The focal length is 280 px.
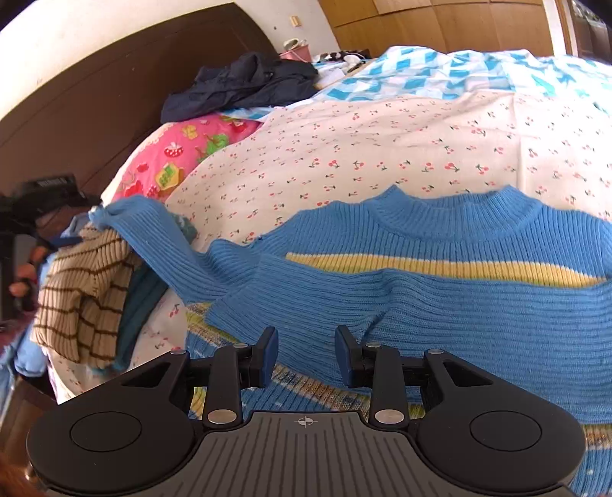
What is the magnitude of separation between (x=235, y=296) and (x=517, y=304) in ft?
0.712

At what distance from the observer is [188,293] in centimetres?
23.8

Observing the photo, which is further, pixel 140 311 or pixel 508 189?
pixel 140 311

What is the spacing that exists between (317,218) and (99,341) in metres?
0.277

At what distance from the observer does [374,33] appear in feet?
5.149

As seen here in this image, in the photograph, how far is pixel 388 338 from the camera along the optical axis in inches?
6.23

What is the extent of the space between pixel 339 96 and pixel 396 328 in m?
0.670

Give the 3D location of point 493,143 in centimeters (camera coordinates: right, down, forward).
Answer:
(22.2, -14.4, 26.5)

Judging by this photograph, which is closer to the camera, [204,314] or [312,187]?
[204,314]

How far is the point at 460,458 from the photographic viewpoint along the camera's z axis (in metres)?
0.040

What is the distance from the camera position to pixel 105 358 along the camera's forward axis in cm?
24.6

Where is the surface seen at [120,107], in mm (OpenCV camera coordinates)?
(-621, -523, 696)

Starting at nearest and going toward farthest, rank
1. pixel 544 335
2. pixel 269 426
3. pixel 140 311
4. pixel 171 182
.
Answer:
pixel 269 426, pixel 544 335, pixel 140 311, pixel 171 182

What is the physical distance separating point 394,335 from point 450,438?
4.55 inches

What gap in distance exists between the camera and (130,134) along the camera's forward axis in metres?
0.734

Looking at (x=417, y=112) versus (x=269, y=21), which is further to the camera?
(x=269, y=21)

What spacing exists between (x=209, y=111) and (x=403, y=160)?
0.596 metres

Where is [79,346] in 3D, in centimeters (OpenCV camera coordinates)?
(-24.8, 9.0, 22.8)

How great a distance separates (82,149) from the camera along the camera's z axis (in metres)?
0.630

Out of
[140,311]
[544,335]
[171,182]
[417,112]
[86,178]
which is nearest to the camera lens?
[544,335]

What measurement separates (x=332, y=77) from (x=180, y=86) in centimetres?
55.6

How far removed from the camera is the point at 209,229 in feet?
1.278

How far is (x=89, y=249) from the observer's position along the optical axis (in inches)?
10.52
